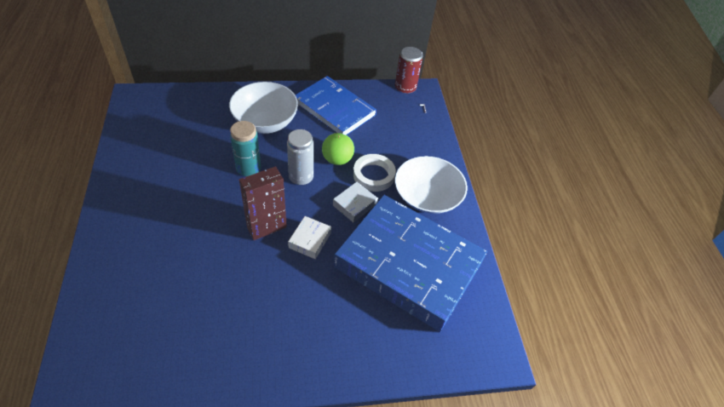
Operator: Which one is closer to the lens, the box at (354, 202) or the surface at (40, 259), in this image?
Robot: the box at (354, 202)
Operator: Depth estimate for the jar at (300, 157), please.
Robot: 3.9 feet
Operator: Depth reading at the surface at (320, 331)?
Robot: 3.4 feet
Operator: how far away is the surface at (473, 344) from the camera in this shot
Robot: 3.5 feet
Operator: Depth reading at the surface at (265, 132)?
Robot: 4.4 feet
